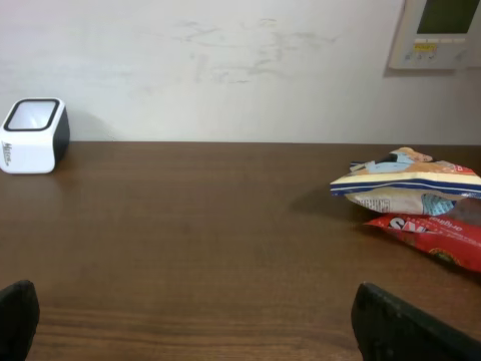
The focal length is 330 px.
Input: To center the gripper on the packet at (409,184), go left or right? Reply in plain English.
Output: I'm going with right.
Input: If the end effector travels 10 cm straight along where it's pointed, does it stop short of the packet at (409,184)?
Output: Yes
